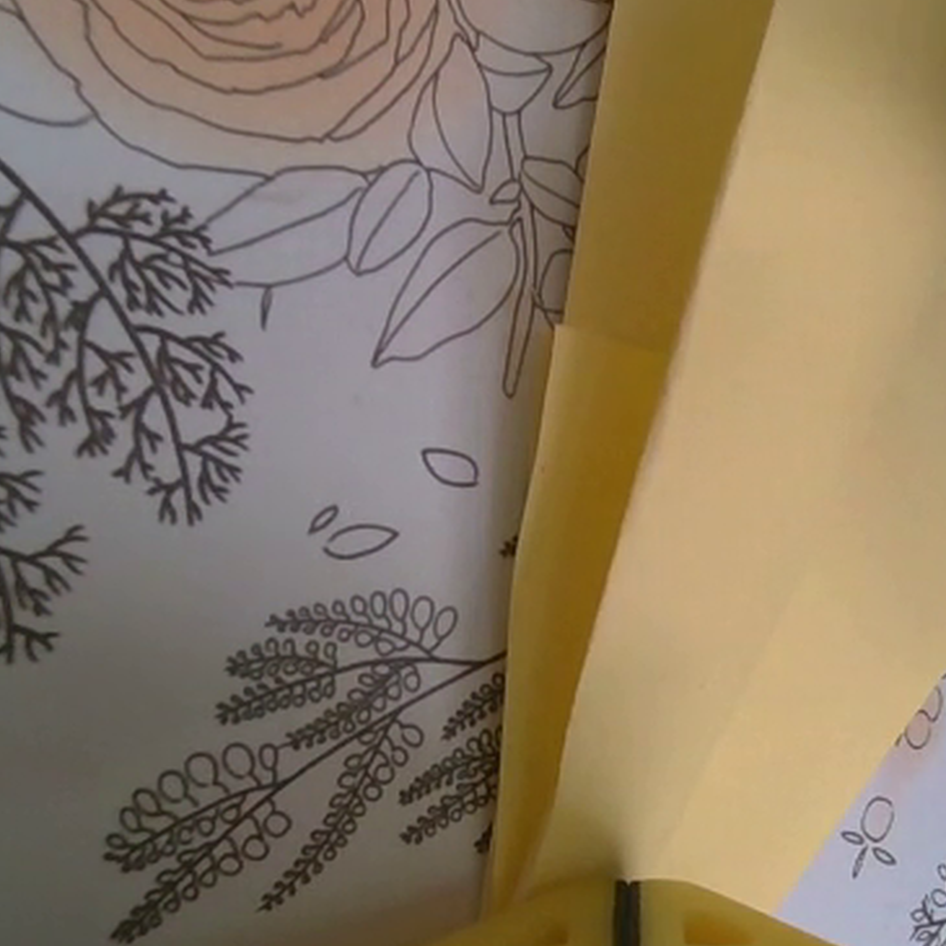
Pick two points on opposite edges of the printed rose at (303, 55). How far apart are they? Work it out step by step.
True size: about 3.0 cm
Edge pixels: (50, 55), (444, 55)
Size in the image = 444 - 50 = 394 px
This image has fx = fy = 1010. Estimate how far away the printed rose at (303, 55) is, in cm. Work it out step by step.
Distance from the camera = focal length * true size / size in the image = 1010 * 3.0 / 394 = 7.7 cm
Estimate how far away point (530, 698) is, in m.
0.089
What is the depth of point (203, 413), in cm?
7.3
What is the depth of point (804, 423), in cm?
10.1
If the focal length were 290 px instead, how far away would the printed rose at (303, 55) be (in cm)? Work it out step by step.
Distance from the camera = focal length * true size / size in the image = 290 * 3.0 / 394 = 2.2 cm
